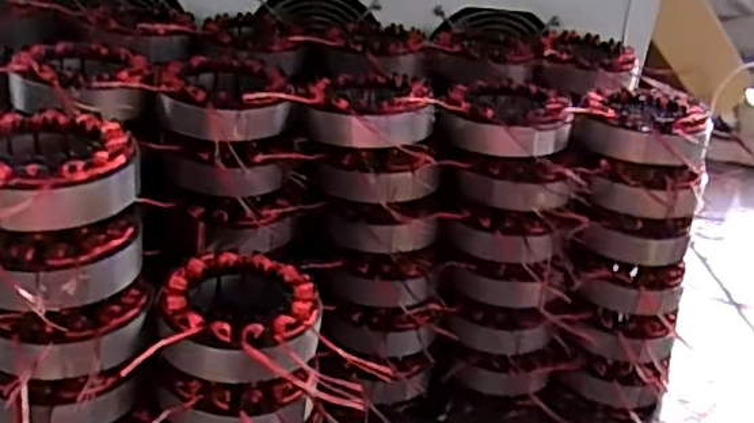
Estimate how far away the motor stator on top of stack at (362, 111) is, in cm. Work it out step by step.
Edges: (304, 110), (435, 110)
Actual size ≈ 8.8 cm
Size in pixels = 435 − 304 = 131 px
Focal length ≈ 790 px
Distance from the camera = focal length × actual size / size in pixels = 790 × 8.8 / 131 = 53.1 cm
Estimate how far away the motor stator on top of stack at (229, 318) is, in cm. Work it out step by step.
Edges: (157, 320), (321, 320)
Actual size ≈ 9.0 cm
Size in pixels = 321 − 157 = 164 px
Distance from the camera = focal length × actual size / size in pixels = 790 × 9.0 / 164 = 43.4 cm
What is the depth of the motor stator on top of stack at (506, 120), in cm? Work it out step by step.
Edges: (439, 117), (572, 120)
Actual size ≈ 9.1 cm
Size in pixels = √((572 − 439)² + (120 − 117)²) = 133 px
Distance from the camera = focal length × actual size / size in pixels = 790 × 9.1 / 133 = 54.1 cm
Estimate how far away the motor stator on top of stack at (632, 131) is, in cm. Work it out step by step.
Edges: (576, 117), (709, 134)
Actual size ≈ 9.2 cm
Size in pixels = √((709 − 576)² + (134 − 117)²) = 134 px
Distance from the camera = focal length × actual size / size in pixels = 790 × 9.2 / 134 = 54.2 cm
